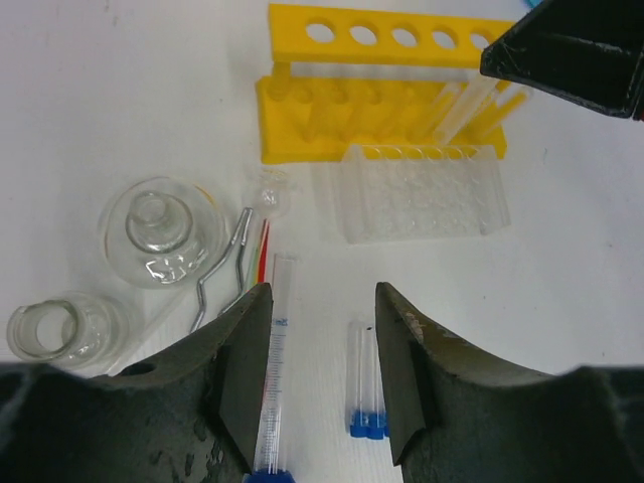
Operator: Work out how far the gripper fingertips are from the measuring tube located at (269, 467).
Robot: 19.1 cm
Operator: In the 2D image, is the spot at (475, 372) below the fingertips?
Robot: yes
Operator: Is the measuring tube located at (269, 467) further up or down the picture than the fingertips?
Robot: down
